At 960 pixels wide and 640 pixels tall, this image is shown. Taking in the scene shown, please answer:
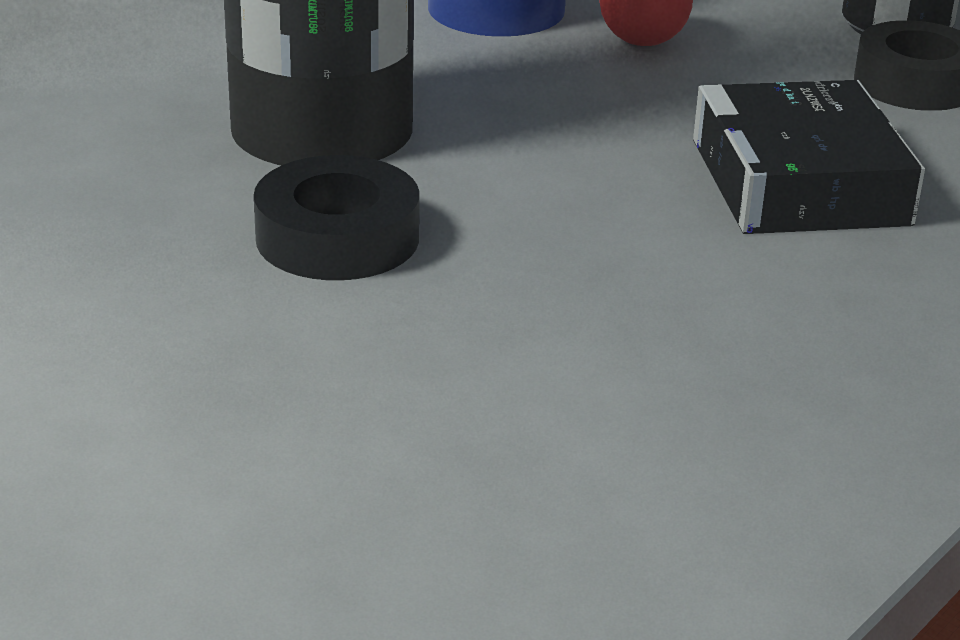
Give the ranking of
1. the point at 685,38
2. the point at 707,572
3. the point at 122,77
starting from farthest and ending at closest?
the point at 685,38 > the point at 122,77 > the point at 707,572

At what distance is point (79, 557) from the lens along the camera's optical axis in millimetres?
505

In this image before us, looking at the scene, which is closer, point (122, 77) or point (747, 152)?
point (747, 152)

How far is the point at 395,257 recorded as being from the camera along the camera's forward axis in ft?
2.106

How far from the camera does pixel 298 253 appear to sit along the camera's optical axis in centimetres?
63.2

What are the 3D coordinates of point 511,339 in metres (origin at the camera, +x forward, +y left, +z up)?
(0.607, -0.011, -0.007)

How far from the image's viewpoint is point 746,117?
0.698m

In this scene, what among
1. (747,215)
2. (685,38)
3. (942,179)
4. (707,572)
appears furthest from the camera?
(685,38)

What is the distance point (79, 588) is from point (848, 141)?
0.349 metres

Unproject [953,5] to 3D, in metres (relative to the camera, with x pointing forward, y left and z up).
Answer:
(0.823, -0.221, 0.147)

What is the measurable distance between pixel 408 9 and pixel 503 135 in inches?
2.81

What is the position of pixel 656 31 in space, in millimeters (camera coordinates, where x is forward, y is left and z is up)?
(797, -80, 131)

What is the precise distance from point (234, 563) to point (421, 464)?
0.234 ft

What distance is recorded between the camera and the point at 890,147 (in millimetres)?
680

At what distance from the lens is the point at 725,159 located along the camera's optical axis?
0.690 metres

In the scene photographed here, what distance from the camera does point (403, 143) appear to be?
725mm

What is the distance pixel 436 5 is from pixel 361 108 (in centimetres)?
15.1

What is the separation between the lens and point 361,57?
26.97 inches

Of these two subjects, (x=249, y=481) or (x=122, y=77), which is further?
(x=122, y=77)

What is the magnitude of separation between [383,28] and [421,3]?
17.2 cm

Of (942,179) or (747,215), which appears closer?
(747,215)

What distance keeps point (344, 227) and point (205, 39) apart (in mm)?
218

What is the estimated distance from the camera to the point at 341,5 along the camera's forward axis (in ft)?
2.198
